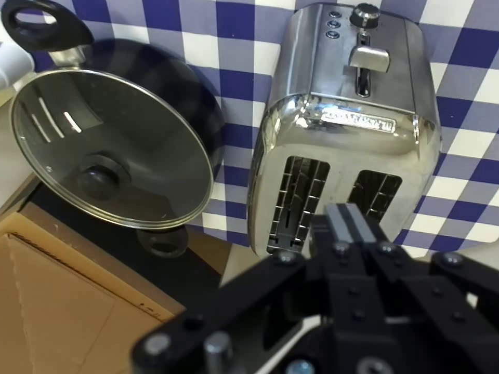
Input: Tell me the width of the round knob seen at (x=96, y=179) in the real world. Round it.
Output: About 0.05 metres, judging by the image.
